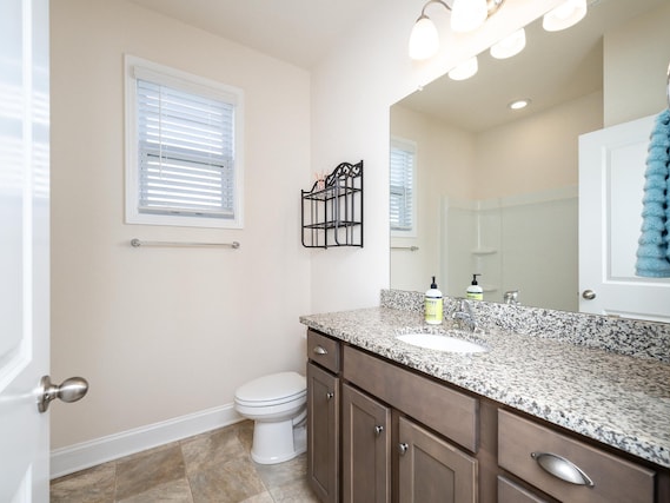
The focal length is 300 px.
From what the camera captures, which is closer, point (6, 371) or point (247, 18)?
point (6, 371)

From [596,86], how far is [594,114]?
0.09 metres

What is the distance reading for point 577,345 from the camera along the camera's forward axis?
100cm

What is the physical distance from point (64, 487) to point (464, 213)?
244 cm

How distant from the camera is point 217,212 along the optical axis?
2.11 meters

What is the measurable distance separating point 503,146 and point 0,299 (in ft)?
5.05

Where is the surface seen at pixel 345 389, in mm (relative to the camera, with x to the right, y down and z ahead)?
(43, 552, 1215)

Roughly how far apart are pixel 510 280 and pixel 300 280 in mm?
1604

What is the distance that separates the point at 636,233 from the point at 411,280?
3.00ft

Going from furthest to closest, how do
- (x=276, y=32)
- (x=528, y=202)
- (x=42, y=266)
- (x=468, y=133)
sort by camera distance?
(x=276, y=32) > (x=468, y=133) > (x=528, y=202) > (x=42, y=266)

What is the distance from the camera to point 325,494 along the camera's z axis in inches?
52.2

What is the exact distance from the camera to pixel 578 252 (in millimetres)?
1043

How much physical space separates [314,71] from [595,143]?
2.10m

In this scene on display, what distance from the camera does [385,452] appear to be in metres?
1.03

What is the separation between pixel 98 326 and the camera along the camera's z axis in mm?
1757

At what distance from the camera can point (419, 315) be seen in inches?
60.5

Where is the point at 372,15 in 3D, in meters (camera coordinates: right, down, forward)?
(0.23, -1.44, 1.86)

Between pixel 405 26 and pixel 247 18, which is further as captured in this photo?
pixel 247 18

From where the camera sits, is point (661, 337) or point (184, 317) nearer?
point (661, 337)

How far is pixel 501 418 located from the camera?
70 cm

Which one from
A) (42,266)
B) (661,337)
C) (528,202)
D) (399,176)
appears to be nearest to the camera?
(42,266)

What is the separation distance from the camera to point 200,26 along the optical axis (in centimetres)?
204

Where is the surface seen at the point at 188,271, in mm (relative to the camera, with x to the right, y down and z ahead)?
(-972, 134, 2027)
